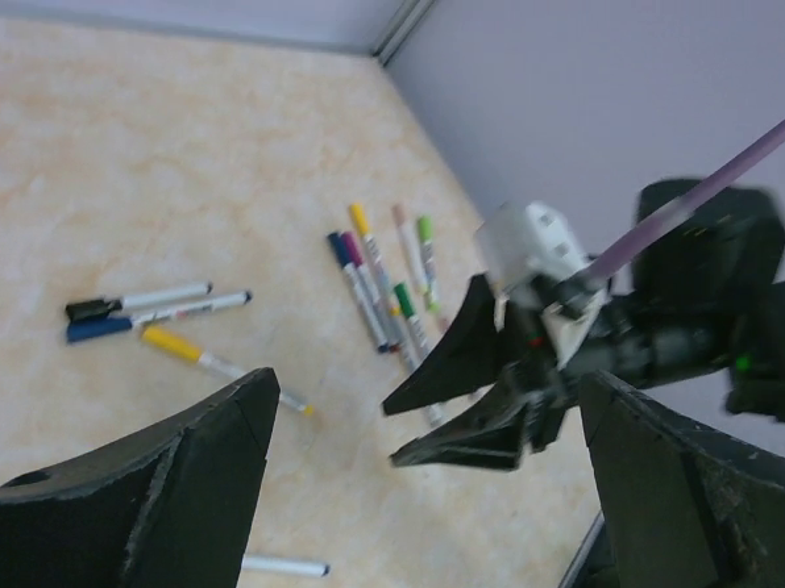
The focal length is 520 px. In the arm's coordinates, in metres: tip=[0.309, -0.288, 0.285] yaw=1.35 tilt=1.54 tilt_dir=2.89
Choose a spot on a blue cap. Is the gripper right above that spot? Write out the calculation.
Blue cap: at (79, 332)
Where the gripper would land: (179, 558)
Gap right in the picture: about -0.106 m
Gap up in the picture: about 0.124 m
Picture right, in the arm's axes = (cos(yaw), sin(yaw)) = (cos(1.35), sin(1.35)) = (0.219, 0.976)
Picture up, in the arm's axes = (-sin(yaw), cos(yaw)) = (-0.976, 0.219)
Move = gap right * picture right + gap up * picture up = -0.106 * (0.219, 0.976) + 0.124 * (-0.976, 0.219) = (-0.144, -0.076) m
New position = tip + move = (0.309, -0.288) + (-0.144, -0.076) = (0.165, -0.364) m
Length of the move = sqrt((-0.144)^2 + (-0.076)^2) = 0.163 m
Lined up (within 0.02 m)? 0.163 >= 0.02, so no
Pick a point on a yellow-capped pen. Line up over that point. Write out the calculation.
Yellow-capped pen: at (154, 336)
Where the gripper would land: (179, 558)
Gap right in the picture: about -0.062 m
Gap up in the picture: about 0.140 m
Picture right, in the arm's axes = (cos(yaw), sin(yaw)) = (cos(1.35), sin(1.35)) = (0.219, 0.976)
Picture up, in the arm's axes = (-sin(yaw), cos(yaw)) = (-0.976, 0.219)
Move = gap right * picture right + gap up * picture up = -0.062 * (0.219, 0.976) + 0.140 * (-0.976, 0.219) = (-0.150, -0.030) m
New position = tip + move = (0.309, -0.288) + (-0.150, -0.030) = (0.159, -0.318) m
Length of the move = sqrt((-0.150)^2 + (-0.030)^2) = 0.153 m
Lined up before moving (within 0.02 m)? 0.153 >= 0.02, so no
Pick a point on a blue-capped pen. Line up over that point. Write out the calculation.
Blue-capped pen: at (333, 237)
Where the gripper would land: (179, 558)
Gap right in the picture: about 0.062 m
Gap up in the picture: about 0.319 m
Picture right, in the arm's axes = (cos(yaw), sin(yaw)) = (cos(1.35), sin(1.35)) = (0.219, 0.976)
Picture up, in the arm's axes = (-sin(yaw), cos(yaw)) = (-0.976, 0.219)
Move = gap right * picture right + gap up * picture up = 0.062 * (0.219, 0.976) + 0.319 * (-0.976, 0.219) = (-0.298, 0.130) m
New position = tip + move = (0.309, -0.288) + (-0.298, 0.130) = (0.011, -0.158) m
Length of the move = sqrt((-0.298)^2 + 0.130^2) = 0.325 m
Lined up before moving (within 0.02 m)? 0.325 >= 0.02, so no
